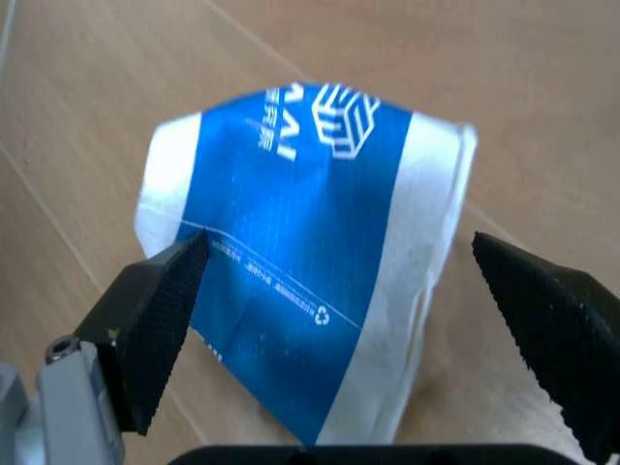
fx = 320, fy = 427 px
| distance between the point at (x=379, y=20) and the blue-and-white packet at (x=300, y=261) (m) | 0.14 |
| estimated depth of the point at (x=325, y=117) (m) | 0.13 |
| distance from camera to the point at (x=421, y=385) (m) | 0.15 |
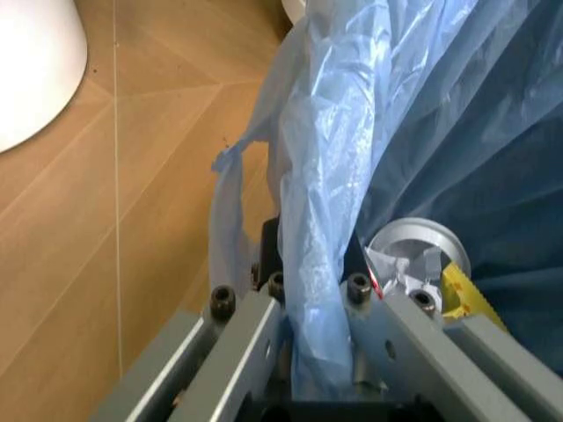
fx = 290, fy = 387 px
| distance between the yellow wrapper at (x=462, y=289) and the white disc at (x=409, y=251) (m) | 0.04 |
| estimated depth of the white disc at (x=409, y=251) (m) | 0.24 |
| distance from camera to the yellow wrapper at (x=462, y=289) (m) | 0.21 |
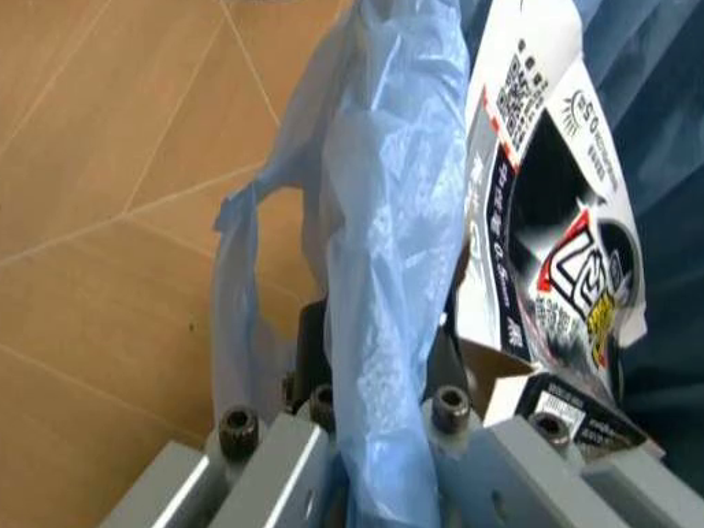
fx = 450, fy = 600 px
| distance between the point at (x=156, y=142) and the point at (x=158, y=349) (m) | 0.20 |
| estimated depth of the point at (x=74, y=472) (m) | 0.37 |
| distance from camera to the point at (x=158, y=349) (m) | 0.42 |
